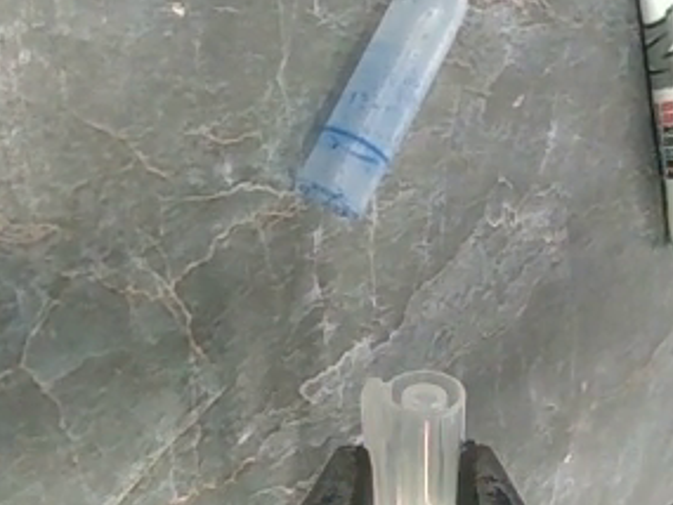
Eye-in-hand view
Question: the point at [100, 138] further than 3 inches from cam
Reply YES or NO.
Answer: YES

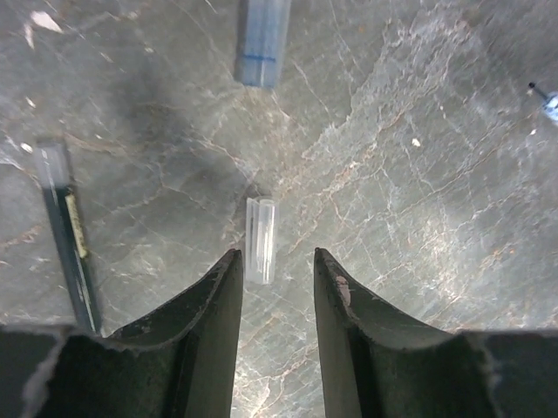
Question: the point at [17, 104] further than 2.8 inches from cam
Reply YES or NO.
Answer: YES

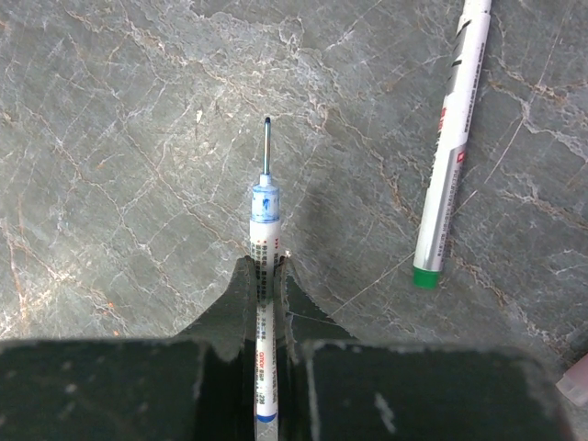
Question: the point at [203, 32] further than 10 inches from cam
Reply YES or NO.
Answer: NO

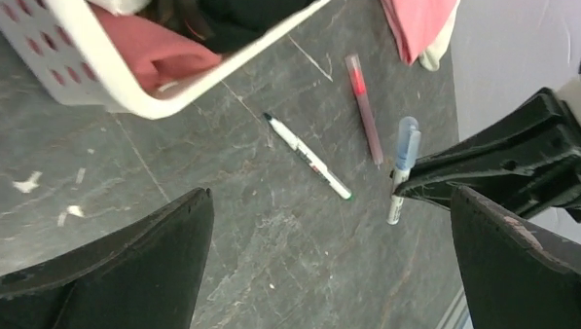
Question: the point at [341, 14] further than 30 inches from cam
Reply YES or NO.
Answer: NO

